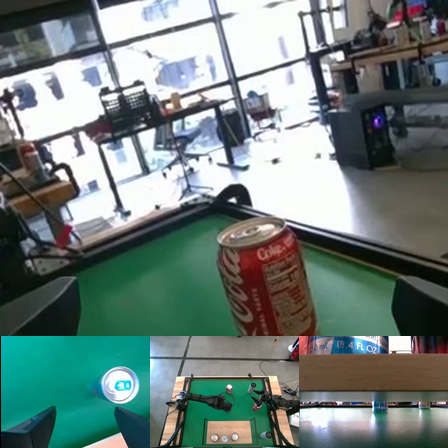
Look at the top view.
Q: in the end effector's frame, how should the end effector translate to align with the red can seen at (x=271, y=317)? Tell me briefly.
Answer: The move is 0.034 m right and 0.117 m down.
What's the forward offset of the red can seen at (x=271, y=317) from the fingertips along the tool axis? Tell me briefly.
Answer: 0.182 m forward.
